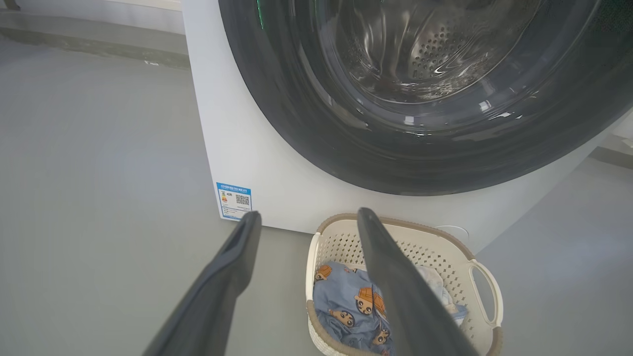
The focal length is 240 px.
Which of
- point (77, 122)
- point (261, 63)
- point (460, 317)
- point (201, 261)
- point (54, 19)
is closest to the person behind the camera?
point (261, 63)

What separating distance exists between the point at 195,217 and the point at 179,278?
0.133 metres

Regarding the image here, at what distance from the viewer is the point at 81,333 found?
1.142 feet

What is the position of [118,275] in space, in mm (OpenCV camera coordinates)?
(-349, 188, 421)

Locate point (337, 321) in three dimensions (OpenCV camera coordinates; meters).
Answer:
(0.034, 0.241, 0.384)

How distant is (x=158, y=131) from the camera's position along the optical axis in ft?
2.370

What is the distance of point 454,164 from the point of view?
0.333 metres

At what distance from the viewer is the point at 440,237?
441 mm

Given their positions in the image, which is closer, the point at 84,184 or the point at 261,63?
the point at 261,63

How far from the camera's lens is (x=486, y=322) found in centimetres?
34.1

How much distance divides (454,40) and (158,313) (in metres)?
0.586

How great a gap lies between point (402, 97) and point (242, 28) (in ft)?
0.727

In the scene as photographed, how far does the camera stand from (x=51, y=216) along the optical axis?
0.475 m

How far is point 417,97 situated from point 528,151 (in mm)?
156

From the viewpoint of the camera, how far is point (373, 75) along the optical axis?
12.79 inches

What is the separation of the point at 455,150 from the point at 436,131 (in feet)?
0.124

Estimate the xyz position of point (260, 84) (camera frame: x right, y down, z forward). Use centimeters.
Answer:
(-6.3, -9.8, 28.3)

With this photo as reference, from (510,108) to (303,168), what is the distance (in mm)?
293

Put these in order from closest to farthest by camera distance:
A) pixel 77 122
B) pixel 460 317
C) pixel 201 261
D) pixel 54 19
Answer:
pixel 460 317, pixel 201 261, pixel 77 122, pixel 54 19

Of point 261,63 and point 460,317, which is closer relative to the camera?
point 261,63

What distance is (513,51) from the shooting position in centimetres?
28.5

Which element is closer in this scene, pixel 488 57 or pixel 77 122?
pixel 488 57

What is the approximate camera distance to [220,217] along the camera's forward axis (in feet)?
1.781
